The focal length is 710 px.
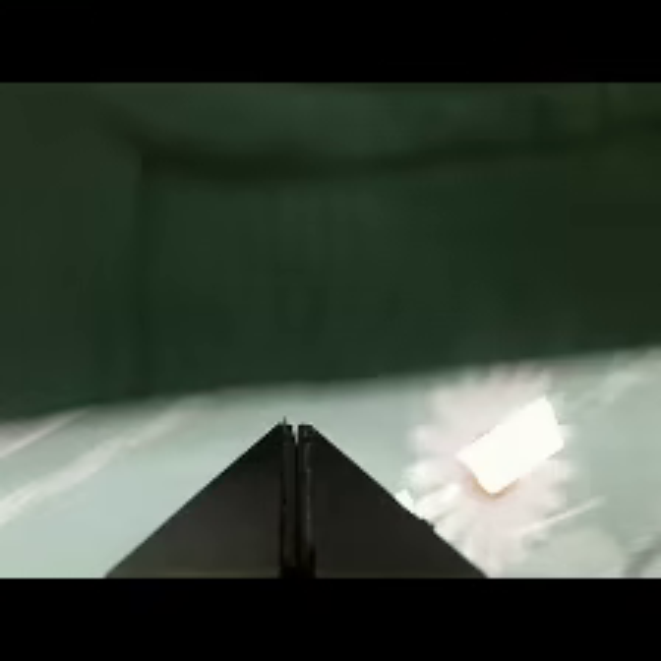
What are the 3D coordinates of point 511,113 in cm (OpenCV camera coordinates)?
(11.3, -12.7, 39.2)

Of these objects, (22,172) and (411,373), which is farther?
(411,373)

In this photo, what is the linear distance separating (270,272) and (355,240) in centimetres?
4.9

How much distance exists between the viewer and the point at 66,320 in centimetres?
27.4

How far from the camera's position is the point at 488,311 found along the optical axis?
385 millimetres

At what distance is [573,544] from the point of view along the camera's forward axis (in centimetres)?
42.1

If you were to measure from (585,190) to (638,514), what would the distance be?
20.7 cm

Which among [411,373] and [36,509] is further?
[411,373]

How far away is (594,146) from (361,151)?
17.1 centimetres

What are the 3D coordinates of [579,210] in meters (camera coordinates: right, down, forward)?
(0.161, -0.078, 0.420)

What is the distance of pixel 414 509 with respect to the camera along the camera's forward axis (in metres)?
0.362

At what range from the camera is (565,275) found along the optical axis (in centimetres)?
41.4

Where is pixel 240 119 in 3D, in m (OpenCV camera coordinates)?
(-0.030, -0.098, 0.310)

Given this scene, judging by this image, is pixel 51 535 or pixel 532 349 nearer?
pixel 51 535

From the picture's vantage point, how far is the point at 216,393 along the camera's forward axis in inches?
12.03

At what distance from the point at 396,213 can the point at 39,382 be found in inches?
7.33

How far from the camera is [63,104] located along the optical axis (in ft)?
0.897

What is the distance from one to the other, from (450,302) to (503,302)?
38mm

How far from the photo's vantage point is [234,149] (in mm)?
309

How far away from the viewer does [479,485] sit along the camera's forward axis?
38.4 cm
